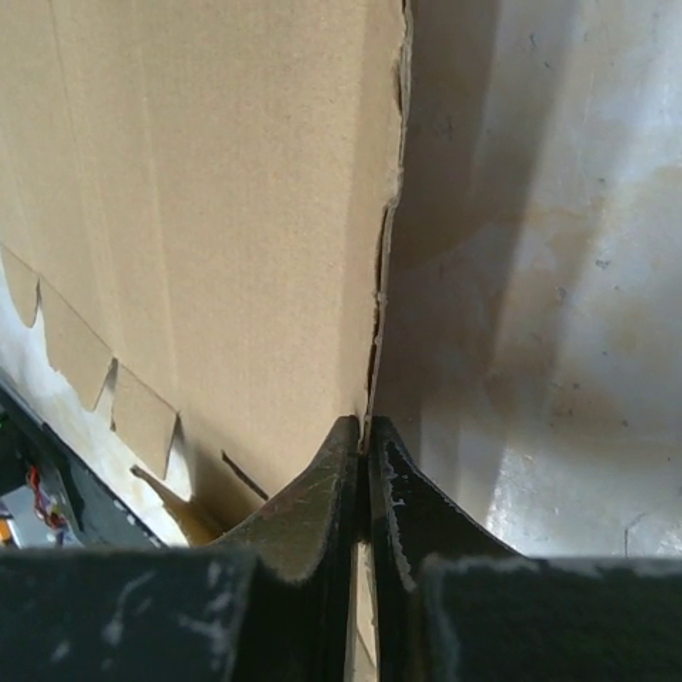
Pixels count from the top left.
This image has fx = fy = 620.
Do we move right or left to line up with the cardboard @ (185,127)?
left
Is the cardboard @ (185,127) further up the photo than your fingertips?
yes
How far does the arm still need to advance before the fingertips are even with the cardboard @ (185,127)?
0.072 m
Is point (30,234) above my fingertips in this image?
yes
